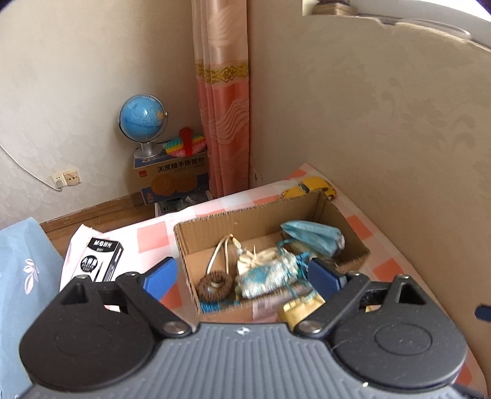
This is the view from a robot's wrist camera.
If the image were flipped vertically, which would be further left, the brown scrunchie at <214, 283> or the blue face mask at <313, 236>?
A) the brown scrunchie
B) the blue face mask
A
To stop the brown scrunchie at <214, 283> from being pushed sideways into the blue face mask at <313, 236>, which side of the brown scrunchie at <214, 283> should a stopper go on, left or right, as the camera sees it?
A) right
B) left
A
